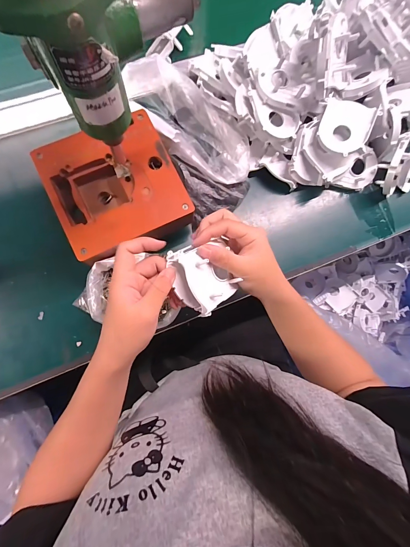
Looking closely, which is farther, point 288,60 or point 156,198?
point 288,60

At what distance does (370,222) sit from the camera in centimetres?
42.1

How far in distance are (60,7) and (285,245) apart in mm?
348

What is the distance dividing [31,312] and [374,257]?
0.75m

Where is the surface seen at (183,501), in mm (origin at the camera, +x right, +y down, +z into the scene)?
(-17, 183, 215)

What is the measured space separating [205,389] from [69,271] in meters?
0.24

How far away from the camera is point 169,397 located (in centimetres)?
34.9

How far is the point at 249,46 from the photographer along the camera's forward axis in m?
0.35

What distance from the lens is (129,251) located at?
0.26m

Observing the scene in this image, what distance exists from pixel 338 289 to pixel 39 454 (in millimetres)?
650

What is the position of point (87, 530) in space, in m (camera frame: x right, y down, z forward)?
(-0.091, 0.199, 0.207)

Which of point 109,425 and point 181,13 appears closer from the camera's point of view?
point 181,13

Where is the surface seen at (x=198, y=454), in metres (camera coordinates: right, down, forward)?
(-0.006, 0.165, 0.244)

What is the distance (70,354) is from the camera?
0.36 metres

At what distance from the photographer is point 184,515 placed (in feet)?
0.66

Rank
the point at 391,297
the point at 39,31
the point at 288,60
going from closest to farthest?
the point at 39,31, the point at 288,60, the point at 391,297

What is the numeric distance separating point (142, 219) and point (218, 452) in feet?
0.84

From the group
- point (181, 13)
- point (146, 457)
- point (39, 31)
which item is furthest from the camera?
point (146, 457)

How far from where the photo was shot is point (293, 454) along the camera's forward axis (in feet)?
0.64

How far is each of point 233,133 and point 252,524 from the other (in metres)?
0.43

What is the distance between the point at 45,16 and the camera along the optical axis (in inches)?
5.22

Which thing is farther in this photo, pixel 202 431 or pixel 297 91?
pixel 297 91

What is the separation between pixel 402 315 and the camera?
79.1cm
